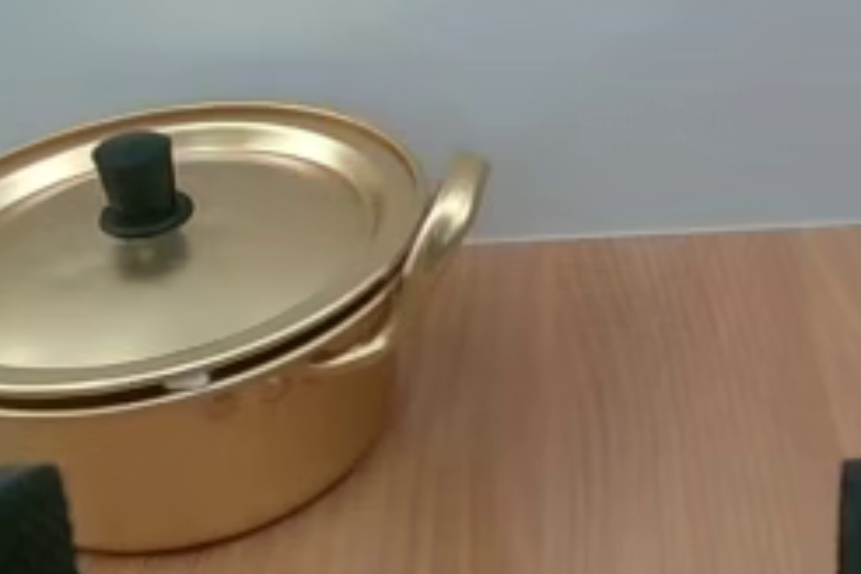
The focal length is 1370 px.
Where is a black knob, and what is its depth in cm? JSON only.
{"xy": [141, 183], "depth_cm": 39.5}
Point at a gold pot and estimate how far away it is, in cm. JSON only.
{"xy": [208, 446], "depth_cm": 36.7}
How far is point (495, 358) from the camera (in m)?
0.468
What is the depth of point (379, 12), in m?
0.492
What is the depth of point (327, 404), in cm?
38.8
